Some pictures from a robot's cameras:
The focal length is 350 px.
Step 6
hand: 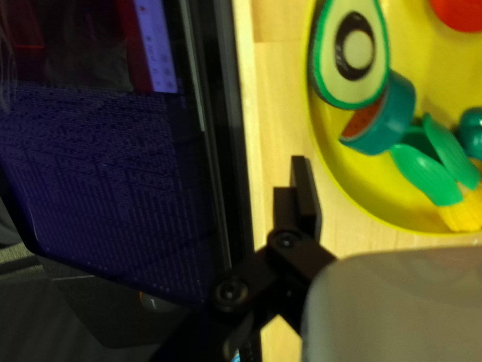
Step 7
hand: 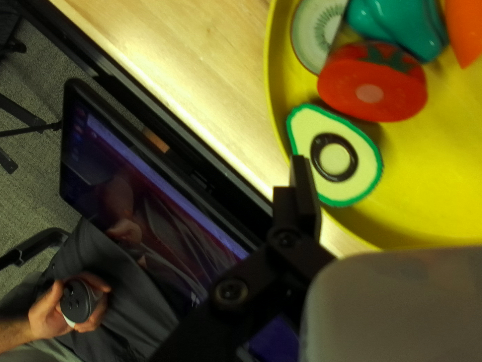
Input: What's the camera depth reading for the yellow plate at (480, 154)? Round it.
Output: 0.22 meters.
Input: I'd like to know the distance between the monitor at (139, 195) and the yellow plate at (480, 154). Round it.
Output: Straight line: 0.25 meters.
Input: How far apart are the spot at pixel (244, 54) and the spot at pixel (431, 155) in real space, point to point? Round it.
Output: Roughly 0.14 meters in a straight line.
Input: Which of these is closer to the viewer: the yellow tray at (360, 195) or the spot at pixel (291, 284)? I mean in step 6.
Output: Looks like the spot at pixel (291, 284).
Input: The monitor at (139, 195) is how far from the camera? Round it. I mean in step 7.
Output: Somewhere near 0.30 meters.
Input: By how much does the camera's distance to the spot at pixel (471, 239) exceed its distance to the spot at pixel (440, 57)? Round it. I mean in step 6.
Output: Roughly 0.08 meters.
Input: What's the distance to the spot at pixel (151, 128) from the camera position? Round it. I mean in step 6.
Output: It's 0.21 meters away.
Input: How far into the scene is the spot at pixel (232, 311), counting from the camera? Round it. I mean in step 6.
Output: Around 0.09 meters.
